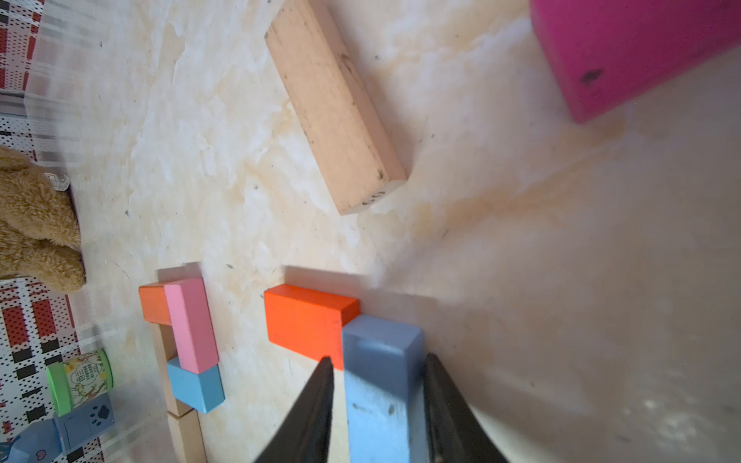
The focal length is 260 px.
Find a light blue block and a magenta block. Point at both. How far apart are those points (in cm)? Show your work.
Light blue block: at (382, 344), depth ≈ 8.8 cm
Magenta block: at (188, 314), depth ≈ 17.8 cm
Gap in the image plane ≈ 13.1 cm
Depth gap = 17.8 − 8.8 = 9.0 cm
Distance = √(gap in the image plane² + depth gap²) = √(13.1² + 9.0²) = 15.9 cm
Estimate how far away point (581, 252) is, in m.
0.069
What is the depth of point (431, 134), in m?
0.087
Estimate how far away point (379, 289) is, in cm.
10.6
